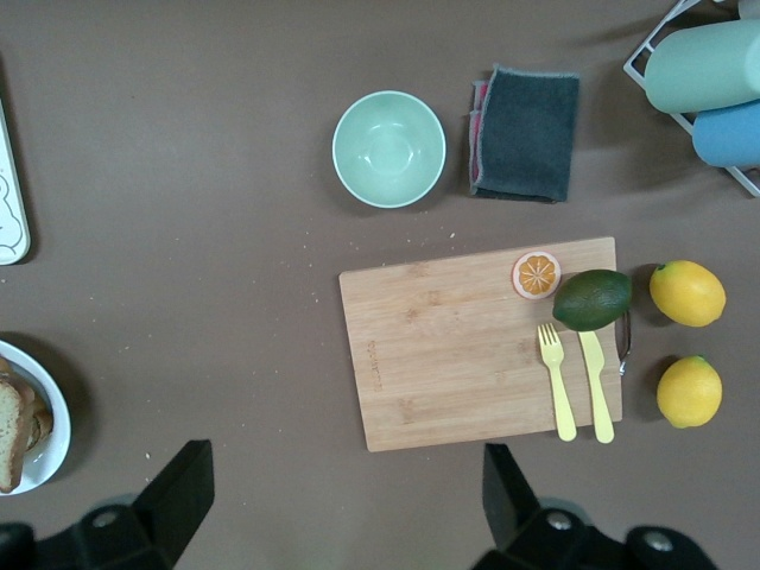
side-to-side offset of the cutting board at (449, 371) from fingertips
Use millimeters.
97 millimeters to the right
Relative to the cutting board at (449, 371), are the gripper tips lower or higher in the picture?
Lower
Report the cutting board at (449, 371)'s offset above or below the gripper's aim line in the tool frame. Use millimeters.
91 millimeters down
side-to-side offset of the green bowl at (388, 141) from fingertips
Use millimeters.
21 millimeters to the right
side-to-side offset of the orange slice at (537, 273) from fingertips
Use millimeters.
196 millimeters to the right
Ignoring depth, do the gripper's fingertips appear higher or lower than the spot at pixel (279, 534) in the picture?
Higher
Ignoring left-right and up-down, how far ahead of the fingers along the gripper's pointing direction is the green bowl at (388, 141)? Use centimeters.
~38.0 centimeters
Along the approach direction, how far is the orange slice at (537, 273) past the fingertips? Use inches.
~15.0 inches
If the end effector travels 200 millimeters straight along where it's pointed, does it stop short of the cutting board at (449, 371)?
Yes
